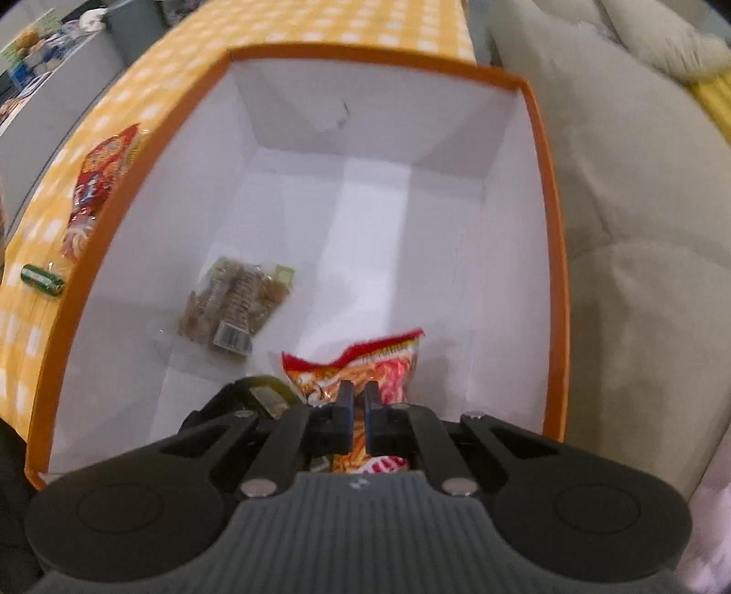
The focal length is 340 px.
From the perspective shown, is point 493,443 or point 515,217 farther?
point 515,217

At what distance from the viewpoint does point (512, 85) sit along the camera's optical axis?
0.172 meters

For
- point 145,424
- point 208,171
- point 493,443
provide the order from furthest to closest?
1. point 208,171
2. point 145,424
3. point 493,443

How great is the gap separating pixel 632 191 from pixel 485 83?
0.944 ft

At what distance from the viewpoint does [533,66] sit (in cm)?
49.7

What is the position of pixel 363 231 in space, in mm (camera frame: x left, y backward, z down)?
(-2, -251, -57)

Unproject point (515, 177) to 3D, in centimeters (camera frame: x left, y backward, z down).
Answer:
(-9.5, -18.4, -8.0)

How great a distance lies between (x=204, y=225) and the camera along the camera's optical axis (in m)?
0.229

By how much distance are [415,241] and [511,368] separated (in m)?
0.127

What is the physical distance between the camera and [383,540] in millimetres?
41

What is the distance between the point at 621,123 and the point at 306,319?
526mm

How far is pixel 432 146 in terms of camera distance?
244 millimetres

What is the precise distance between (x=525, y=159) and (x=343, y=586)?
8.05 inches

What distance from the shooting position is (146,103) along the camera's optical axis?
331 millimetres

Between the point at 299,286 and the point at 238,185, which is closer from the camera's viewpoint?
the point at 299,286

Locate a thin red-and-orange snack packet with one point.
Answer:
[366, 366]

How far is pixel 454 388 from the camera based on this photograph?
21.1cm

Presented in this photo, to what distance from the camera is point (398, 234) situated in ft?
0.819
